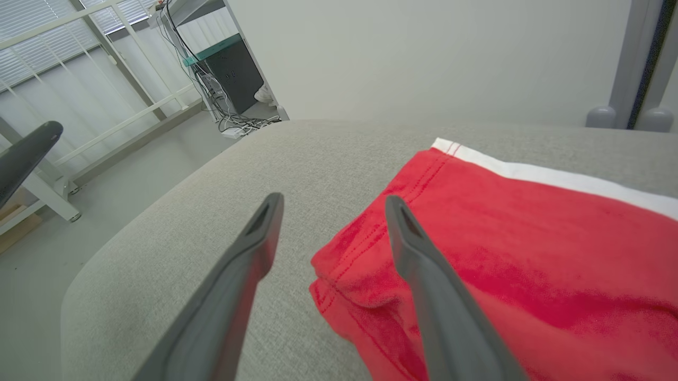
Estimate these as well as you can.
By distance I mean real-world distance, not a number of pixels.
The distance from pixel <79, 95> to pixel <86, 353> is 3.0m.
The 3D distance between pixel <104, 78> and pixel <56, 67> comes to 0.3m.
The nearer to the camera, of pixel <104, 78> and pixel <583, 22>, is pixel <583, 22>.
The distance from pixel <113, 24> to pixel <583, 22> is 3.2m.
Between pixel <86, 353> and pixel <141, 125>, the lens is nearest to pixel <86, 353>.
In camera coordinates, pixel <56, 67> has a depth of 2.0m.
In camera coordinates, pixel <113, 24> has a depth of 2.2m.
